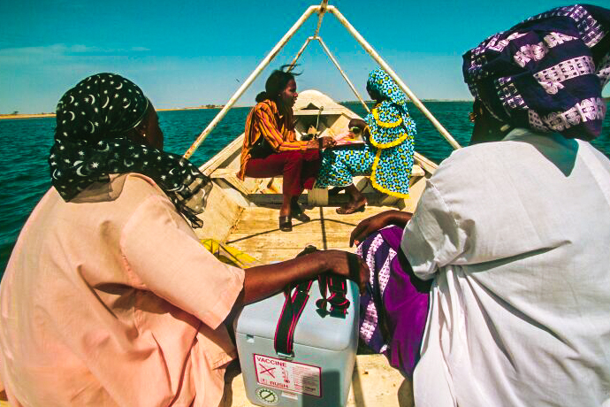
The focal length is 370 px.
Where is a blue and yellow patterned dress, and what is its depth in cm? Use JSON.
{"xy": [377, 146], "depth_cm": 236.6}
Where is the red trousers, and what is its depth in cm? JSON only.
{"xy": [288, 168], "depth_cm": 220.7}
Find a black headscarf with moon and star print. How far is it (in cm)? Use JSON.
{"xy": [112, 148], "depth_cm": 88.4}
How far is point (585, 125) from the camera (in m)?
0.749
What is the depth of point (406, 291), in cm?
106.4
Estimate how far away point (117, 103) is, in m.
0.906
